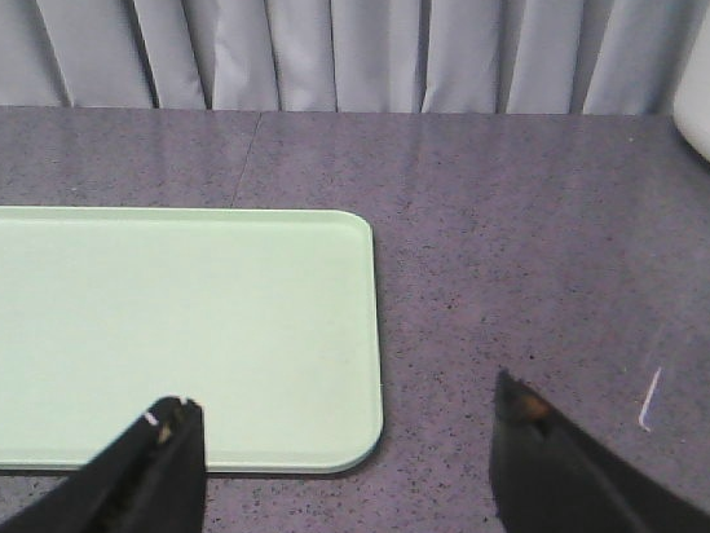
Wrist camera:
Taking depth into account, the spot at pixel (245, 503) and the spot at pixel (417, 111) are 54 centimetres apart.
The spot at pixel (126, 224) and the spot at pixel (645, 115) differ in depth, and the closer of them is the spot at pixel (126, 224).
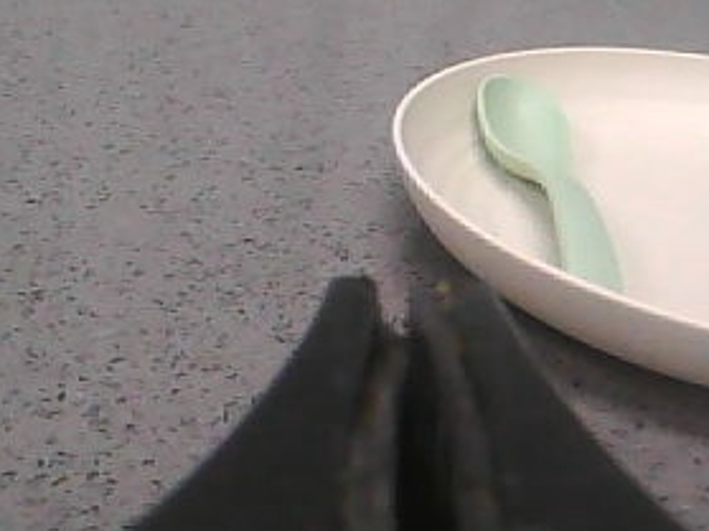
Taking depth into account, the spot at pixel (163, 118) and the spot at pixel (120, 501) are 21 centimetres apart.
The spot at pixel (697, 420) and the spot at pixel (120, 501) differ in depth, and the closer of them is the spot at pixel (120, 501).
